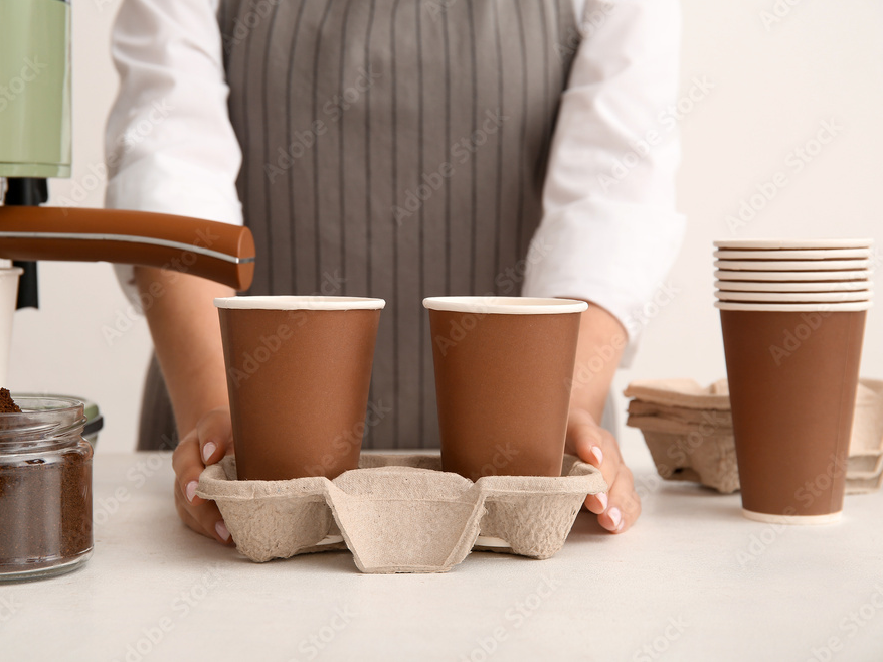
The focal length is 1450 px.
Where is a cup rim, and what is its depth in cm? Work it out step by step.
Pixel: (505, 304)
Edge pixels: (422, 302), (587, 306)
Apparent span = √((587 − 422)² + (306 − 302)²) = 165 px
True span ≈ 8.5 cm
Distance = focal length × true span ÷ apparent span = 1450 × 8.5 ÷ 165 = 74.7 cm
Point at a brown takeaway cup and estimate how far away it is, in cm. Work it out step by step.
Pixel: (792, 404)
Edge pixels: (792, 304), (792, 523)
Apparent span = 523 − 304 = 219 px
True span ≈ 12.7 cm
Distance = focal length × true span ÷ apparent span = 1450 × 12.7 ÷ 219 = 84.1 cm
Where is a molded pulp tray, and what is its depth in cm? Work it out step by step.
Pixel: (399, 513)
Edge pixels: (200, 495), (604, 489)
Apparent span = √((604 − 200)² + (495 − 489)²) = 404 px
True span ≈ 20.9 cm
Distance = focal length × true span ÷ apparent span = 1450 × 20.9 ÷ 404 = 75.0 cm
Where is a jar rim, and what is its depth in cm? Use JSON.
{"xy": [21, 401], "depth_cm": 77.9}
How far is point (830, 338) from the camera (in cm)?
82.6
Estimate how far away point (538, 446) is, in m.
0.763
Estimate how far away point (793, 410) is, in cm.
83.5
